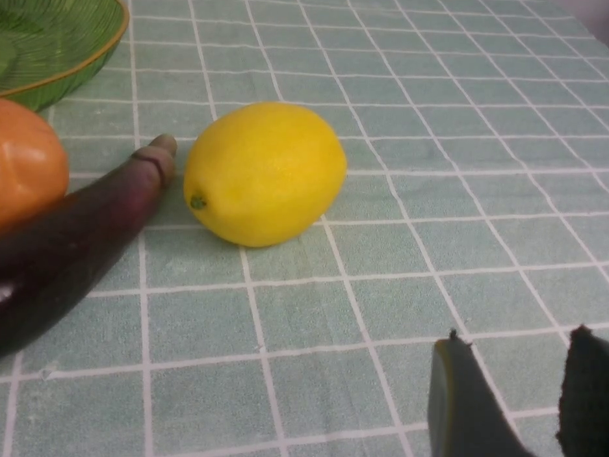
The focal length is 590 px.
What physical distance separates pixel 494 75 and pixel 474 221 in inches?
7.46

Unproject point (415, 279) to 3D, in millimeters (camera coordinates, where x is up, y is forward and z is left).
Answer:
(-25, 292, -55)

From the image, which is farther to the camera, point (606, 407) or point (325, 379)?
point (325, 379)

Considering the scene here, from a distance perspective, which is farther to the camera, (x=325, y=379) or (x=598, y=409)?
(x=325, y=379)

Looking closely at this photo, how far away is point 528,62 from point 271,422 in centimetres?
39.9

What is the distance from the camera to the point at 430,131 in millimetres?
397

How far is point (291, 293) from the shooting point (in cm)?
27.4

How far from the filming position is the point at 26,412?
0.21 metres

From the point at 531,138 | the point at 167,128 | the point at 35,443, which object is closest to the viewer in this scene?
the point at 35,443

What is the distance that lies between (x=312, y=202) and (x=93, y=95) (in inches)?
7.24

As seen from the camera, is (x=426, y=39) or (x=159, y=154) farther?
(x=426, y=39)

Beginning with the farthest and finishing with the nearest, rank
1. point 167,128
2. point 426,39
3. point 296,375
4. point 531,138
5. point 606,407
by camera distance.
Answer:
point 426,39 > point 531,138 > point 167,128 > point 296,375 > point 606,407

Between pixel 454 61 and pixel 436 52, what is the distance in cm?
1.8

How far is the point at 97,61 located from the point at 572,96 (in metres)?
0.35

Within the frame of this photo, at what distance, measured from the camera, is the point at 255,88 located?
405 mm

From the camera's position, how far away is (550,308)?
0.29 metres

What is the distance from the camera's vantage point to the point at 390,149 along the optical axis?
1.228 ft

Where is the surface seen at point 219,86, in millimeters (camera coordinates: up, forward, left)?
(96, 400, 58)

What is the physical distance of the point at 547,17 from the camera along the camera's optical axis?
1.909ft

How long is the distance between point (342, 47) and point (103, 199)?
0.28 metres

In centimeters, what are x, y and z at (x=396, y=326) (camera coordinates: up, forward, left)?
(-4.4, 26.8, -4.2)

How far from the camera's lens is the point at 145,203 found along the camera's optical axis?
27.4 cm

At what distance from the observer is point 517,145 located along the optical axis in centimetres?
39.9
